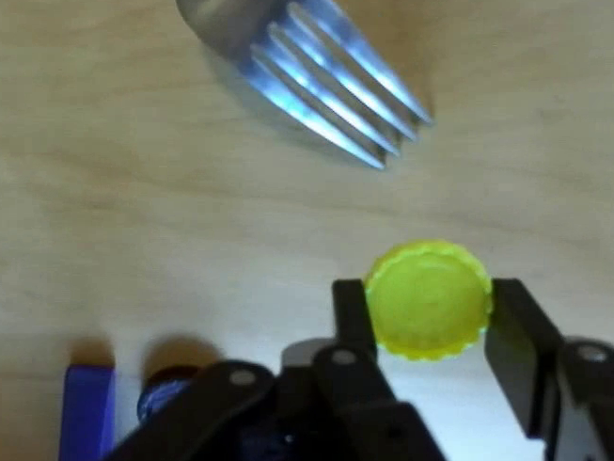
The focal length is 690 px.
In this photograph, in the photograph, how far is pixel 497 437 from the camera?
0.237 metres

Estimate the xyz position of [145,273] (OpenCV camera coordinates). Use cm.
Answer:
(-5.0, 1.3, 21.1)

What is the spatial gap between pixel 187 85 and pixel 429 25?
0.065m

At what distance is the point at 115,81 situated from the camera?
0.184 m

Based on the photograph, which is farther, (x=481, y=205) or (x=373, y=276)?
(x=481, y=205)

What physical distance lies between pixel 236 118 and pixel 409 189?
5.2 centimetres

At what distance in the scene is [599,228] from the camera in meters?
0.199

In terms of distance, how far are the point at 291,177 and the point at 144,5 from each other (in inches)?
2.34

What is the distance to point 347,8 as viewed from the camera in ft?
0.572

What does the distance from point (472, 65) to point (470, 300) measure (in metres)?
0.064

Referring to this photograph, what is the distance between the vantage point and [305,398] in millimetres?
123

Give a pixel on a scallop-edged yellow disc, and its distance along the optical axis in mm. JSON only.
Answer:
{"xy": [428, 296], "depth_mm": 155}

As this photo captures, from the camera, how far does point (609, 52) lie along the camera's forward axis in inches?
6.97

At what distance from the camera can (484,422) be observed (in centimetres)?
23.5

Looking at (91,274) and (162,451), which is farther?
(91,274)

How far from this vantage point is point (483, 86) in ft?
0.597

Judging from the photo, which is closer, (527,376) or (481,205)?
(527,376)

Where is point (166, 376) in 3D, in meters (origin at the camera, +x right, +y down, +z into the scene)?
(-0.046, 0.048, 0.225)
